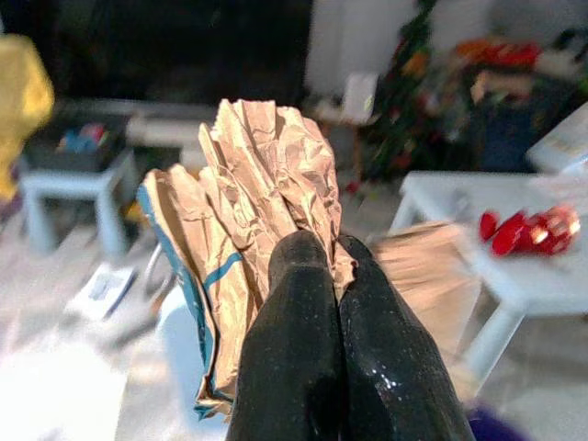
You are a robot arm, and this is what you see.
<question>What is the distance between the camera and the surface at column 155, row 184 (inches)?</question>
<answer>5.2</answer>
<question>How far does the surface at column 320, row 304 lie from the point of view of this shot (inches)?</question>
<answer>2.5</answer>
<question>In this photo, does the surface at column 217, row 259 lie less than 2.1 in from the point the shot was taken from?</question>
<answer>No</answer>
